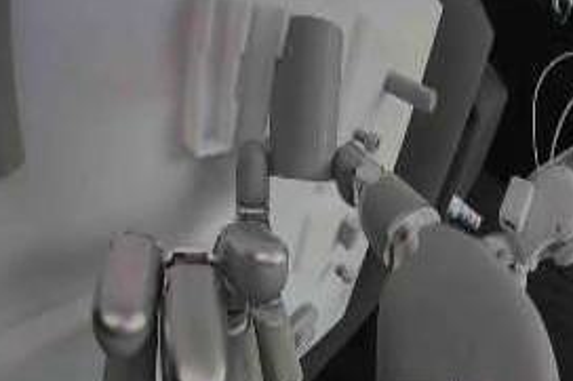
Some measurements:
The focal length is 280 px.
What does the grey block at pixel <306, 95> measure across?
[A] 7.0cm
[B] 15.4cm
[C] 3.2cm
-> C
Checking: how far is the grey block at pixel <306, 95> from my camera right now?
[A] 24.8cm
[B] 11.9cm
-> B
